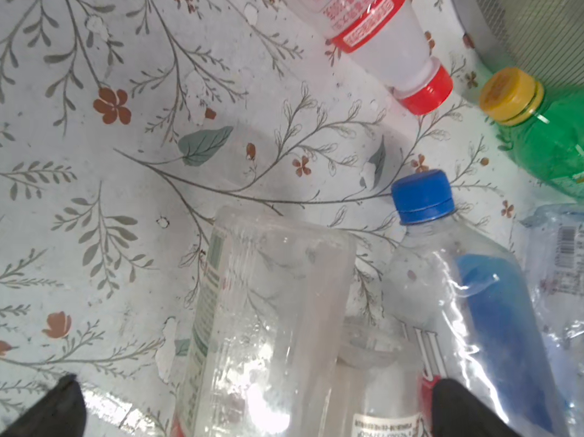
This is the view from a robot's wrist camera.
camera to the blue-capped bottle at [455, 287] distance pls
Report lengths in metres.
0.185

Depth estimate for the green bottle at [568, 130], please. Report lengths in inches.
8.9

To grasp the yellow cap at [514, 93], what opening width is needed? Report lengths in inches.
1.2

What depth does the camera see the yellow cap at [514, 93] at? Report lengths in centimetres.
22.0

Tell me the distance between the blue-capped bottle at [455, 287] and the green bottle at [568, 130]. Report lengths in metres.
0.127

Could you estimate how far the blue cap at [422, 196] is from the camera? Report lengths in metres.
0.196

